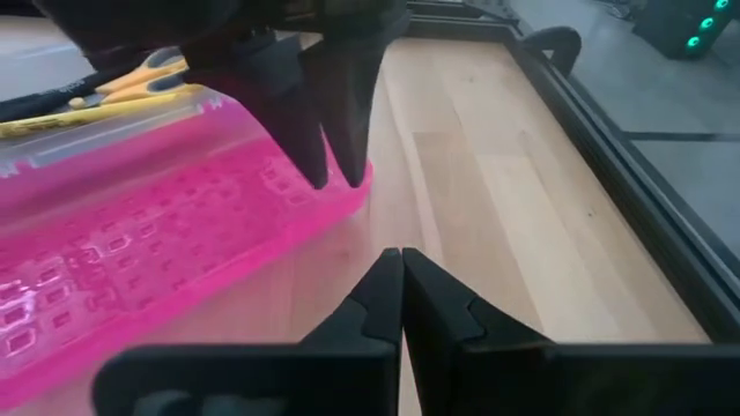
[request] how far is the scissors at <153, 80> away from the gripper tips
In mm, please. No need to be exact. Answer in JSON.
[reply] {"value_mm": 276}
